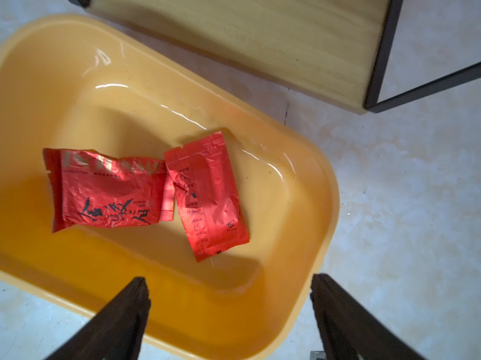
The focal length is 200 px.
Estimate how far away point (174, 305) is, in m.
0.17
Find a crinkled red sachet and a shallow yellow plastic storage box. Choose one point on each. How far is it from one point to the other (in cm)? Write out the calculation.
Crinkled red sachet: pixel (110, 190), depth: about 15.2 cm
Shallow yellow plastic storage box: pixel (32, 93), depth: about 15.1 cm
Gap across the image: about 8.9 cm
Depth gap = 15.2 - 15.1 = 0.1 cm
Total distance = sqrt(gap across the image^2 + depth gap^2) = sqrt(8.9^2 + 0.1^2) = 8.9 cm
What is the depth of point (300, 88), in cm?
20.5
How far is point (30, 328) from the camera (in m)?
0.19
